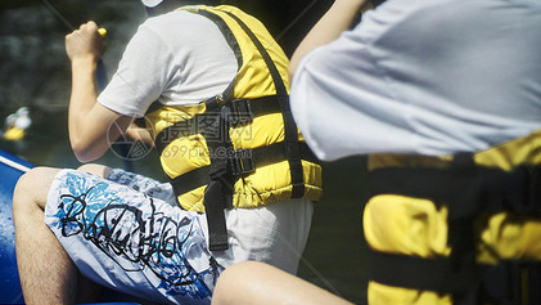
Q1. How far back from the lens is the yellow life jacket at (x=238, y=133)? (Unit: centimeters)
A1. 257.6

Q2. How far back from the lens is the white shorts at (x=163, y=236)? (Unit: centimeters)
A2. 260.0

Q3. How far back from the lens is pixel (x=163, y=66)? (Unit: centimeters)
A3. 260.3

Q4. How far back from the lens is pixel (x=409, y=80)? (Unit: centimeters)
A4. 184.0

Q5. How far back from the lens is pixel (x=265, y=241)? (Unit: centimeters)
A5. 256.5

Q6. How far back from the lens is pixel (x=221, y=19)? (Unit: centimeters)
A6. 269.1

